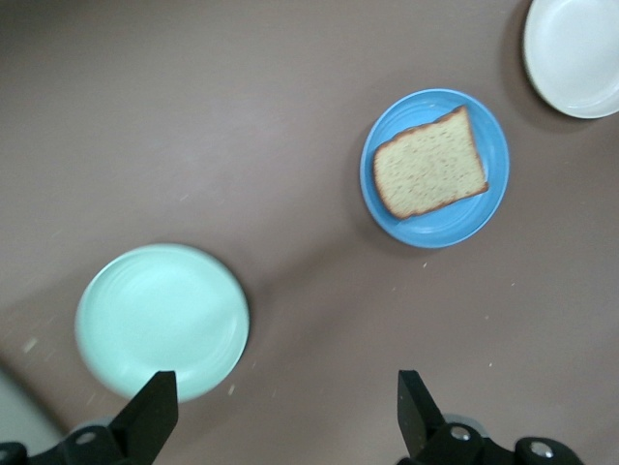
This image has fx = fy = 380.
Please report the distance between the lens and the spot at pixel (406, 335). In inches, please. Approximately 20.7 inches
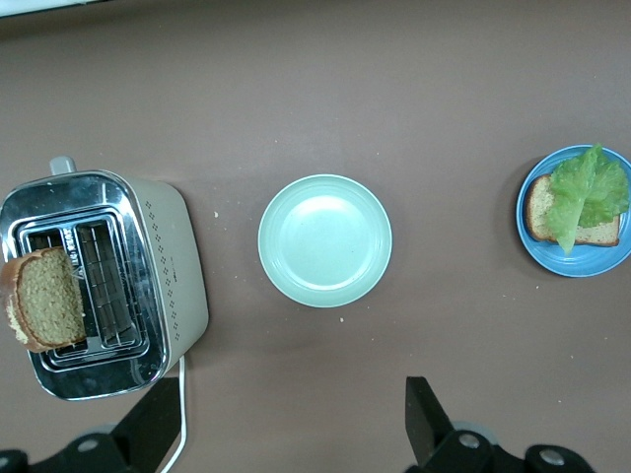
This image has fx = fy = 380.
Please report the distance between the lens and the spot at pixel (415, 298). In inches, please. Approximately 23.5 inches
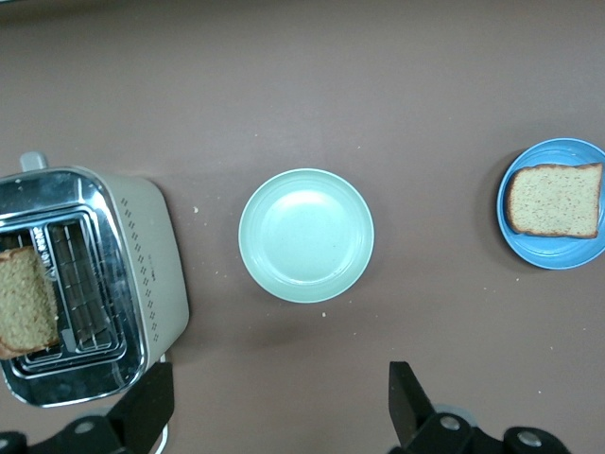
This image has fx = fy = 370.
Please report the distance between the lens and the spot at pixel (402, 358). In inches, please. Approximately 22.8 inches
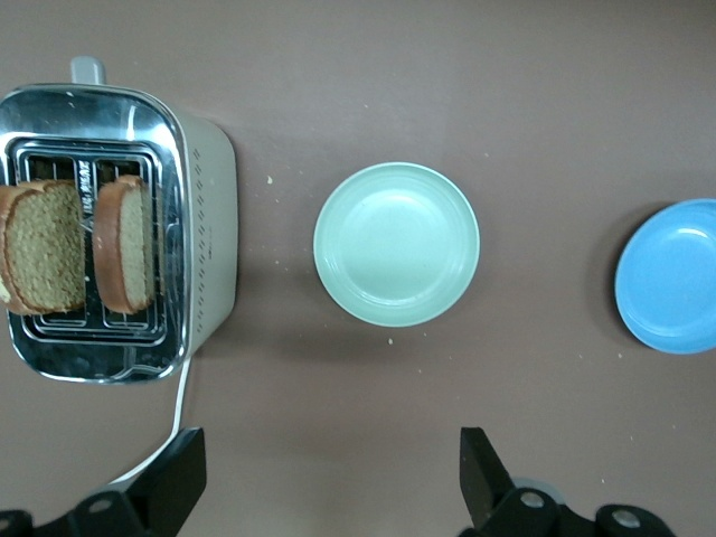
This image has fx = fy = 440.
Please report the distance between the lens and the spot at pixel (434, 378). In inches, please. Approximately 22.8 inches
